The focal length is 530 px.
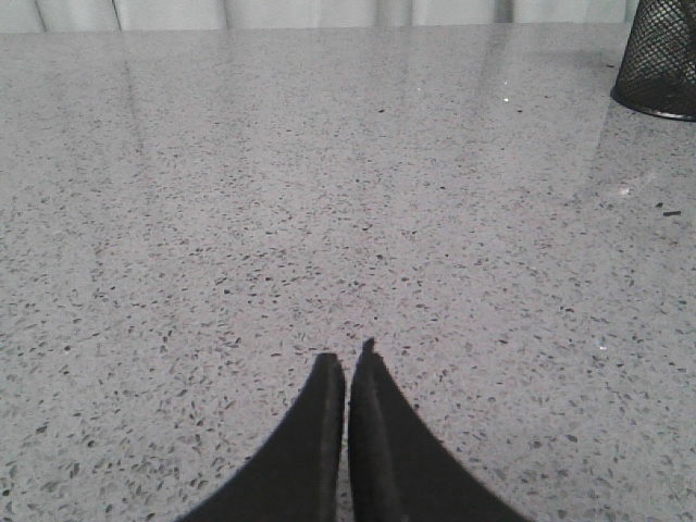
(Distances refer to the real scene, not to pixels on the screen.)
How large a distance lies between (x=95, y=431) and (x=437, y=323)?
0.388 ft

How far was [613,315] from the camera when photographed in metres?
0.20

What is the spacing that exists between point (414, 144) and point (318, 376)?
0.25 m

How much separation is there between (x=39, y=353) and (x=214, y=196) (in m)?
0.12

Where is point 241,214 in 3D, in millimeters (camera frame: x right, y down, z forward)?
(-52, -12, 262)

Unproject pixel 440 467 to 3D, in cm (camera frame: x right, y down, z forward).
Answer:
(1.3, 3.1, 7.3)

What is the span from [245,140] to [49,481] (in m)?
0.23

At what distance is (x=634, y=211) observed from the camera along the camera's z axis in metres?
0.27

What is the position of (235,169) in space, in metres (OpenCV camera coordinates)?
(-0.064, -0.040, 0.303)

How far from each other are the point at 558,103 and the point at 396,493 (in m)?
0.38

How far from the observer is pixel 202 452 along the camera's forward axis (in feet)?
0.51

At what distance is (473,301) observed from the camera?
0.689 feet

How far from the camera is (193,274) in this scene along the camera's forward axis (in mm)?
223

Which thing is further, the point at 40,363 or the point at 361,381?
the point at 40,363

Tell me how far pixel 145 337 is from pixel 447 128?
236 mm

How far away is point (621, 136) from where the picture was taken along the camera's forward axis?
0.34 meters

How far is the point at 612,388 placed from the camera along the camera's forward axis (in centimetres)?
17.5

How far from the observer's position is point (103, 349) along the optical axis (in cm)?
18.8

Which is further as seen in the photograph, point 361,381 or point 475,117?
point 475,117

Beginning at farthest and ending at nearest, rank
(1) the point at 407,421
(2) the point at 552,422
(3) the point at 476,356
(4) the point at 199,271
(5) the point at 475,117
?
(5) the point at 475,117 → (4) the point at 199,271 → (3) the point at 476,356 → (2) the point at 552,422 → (1) the point at 407,421

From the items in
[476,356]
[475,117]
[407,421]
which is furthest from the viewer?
[475,117]

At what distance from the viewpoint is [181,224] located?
25.5 centimetres

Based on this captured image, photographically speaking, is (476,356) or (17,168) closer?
(476,356)
